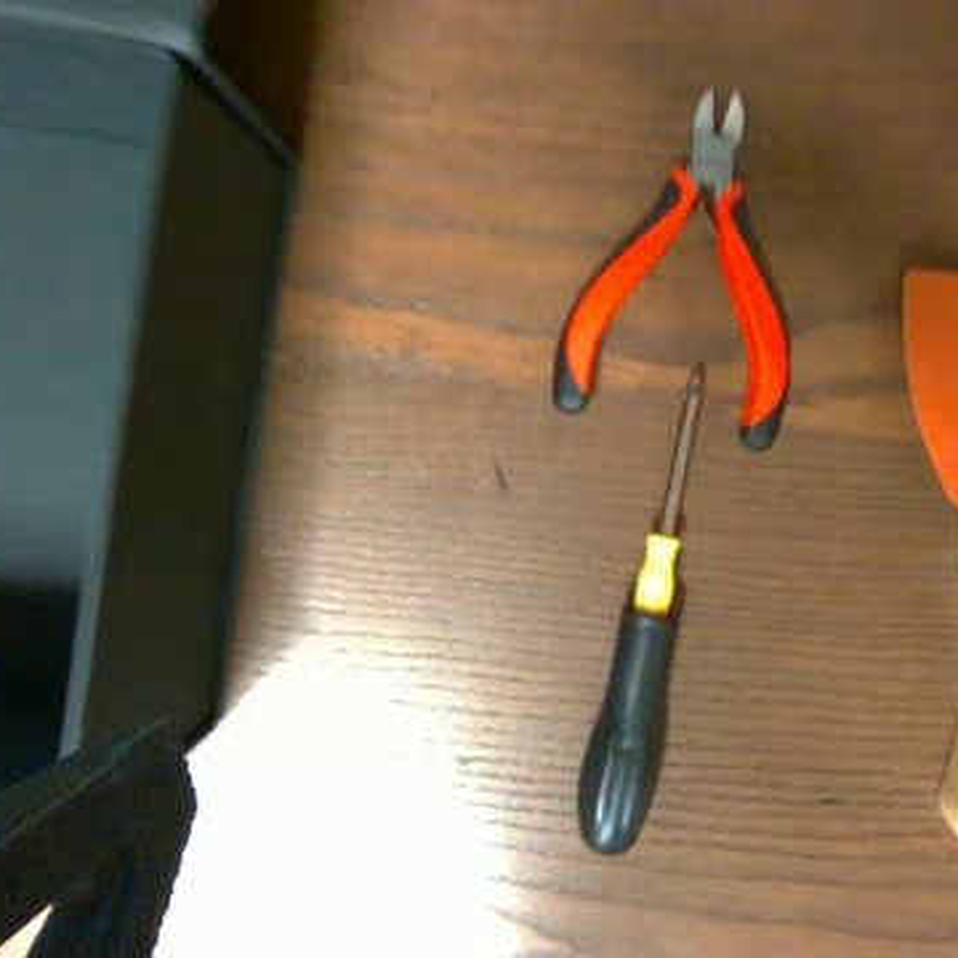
Ranked by vertical place in the image, with rank 1 nearest the top edge, which of the screwdriver at (629, 741) or the pliers at (703, 182) has the lower-numbered rank?
the pliers

Hit the screwdriver at (629, 741) from its left side, as seen in the image: would it move toward the picture's middle?
no

After a pan to centre the pliers at (703, 182) that stops halfway, on which side of centre does the pliers at (703, 182) remain, right or left?
right

To turn away from the pliers at (703, 182), should the wrist camera pan right or left?
left

In standard image coordinates, where y grows downward, which of the pliers at (703, 182) or the screwdriver at (629, 741) has the larger y value?
the screwdriver

